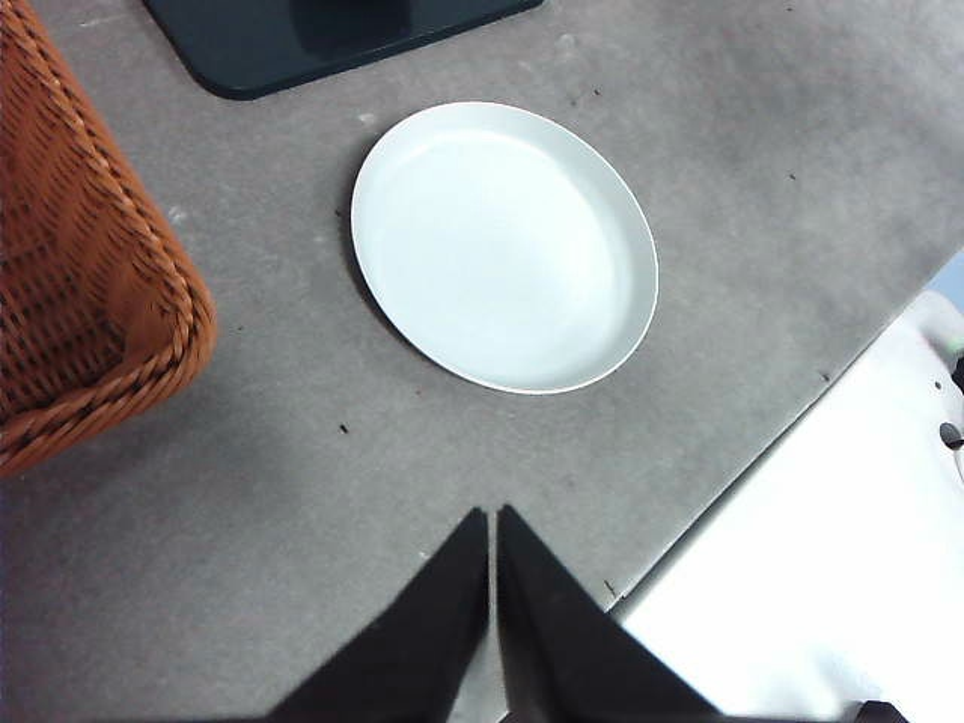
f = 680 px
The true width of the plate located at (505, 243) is 18.8 cm.
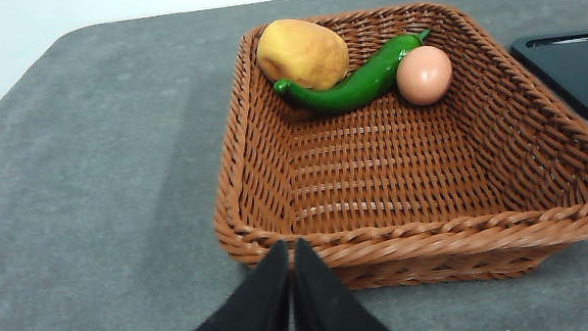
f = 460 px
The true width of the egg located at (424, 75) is 4.2 cm.
